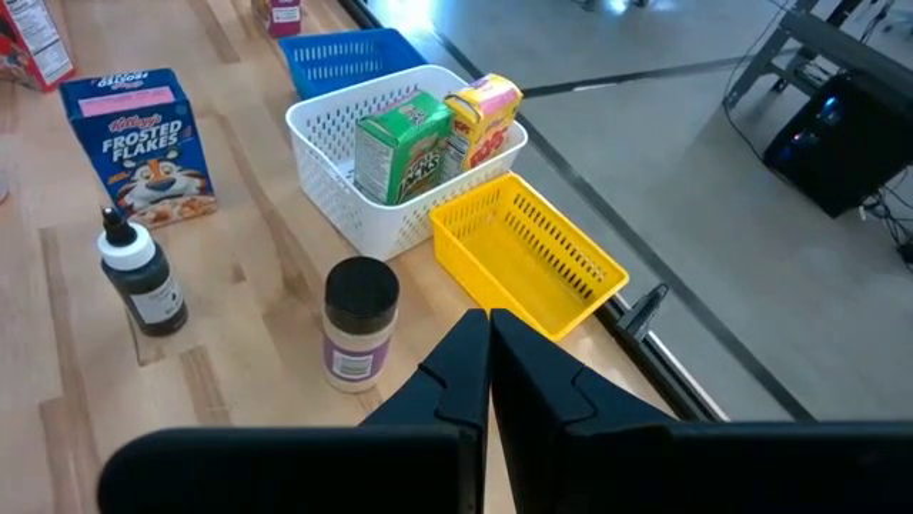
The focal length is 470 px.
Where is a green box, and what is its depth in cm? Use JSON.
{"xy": [401, 137], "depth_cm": 34.3}
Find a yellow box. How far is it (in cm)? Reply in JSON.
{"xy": [482, 104], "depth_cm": 38.4}
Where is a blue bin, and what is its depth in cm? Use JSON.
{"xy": [337, 59], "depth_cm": 56.7}
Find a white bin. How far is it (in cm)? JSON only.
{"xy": [385, 229], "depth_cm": 38.2}
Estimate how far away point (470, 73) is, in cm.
222.0
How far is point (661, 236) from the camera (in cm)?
178.5
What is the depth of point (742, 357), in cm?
150.0
